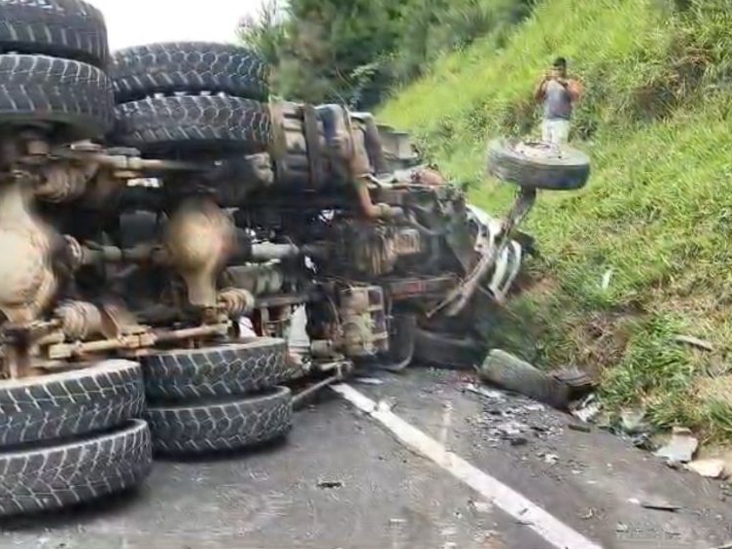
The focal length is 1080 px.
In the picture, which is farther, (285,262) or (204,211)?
(285,262)

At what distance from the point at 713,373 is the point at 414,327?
2.15m

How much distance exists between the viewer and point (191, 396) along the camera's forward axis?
4.52 m

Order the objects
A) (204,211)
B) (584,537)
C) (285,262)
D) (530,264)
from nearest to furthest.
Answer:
(584,537) < (204,211) < (285,262) < (530,264)

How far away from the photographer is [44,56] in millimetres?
3823

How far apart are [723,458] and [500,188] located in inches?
273

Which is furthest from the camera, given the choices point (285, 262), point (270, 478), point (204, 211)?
point (285, 262)

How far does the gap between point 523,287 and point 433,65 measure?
12.5 metres

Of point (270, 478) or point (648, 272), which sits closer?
point (270, 478)

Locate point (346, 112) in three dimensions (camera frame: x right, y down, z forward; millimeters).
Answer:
(-111, -931, 6186)

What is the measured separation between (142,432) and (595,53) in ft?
32.4

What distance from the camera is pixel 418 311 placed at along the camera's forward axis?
277 inches

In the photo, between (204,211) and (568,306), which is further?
(568,306)

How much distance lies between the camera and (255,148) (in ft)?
16.2

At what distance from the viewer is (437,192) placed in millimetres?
7200

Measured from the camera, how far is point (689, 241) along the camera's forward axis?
22.3 ft

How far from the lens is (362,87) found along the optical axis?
844 inches

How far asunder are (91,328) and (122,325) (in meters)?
0.21

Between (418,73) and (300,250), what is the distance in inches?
572

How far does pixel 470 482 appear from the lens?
4.18 meters

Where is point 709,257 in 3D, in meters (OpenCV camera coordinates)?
(2.08, -0.11, 6.49)

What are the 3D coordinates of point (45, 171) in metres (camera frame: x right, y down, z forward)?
(-1.24, -0.40, 4.20)

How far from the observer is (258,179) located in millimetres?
5417
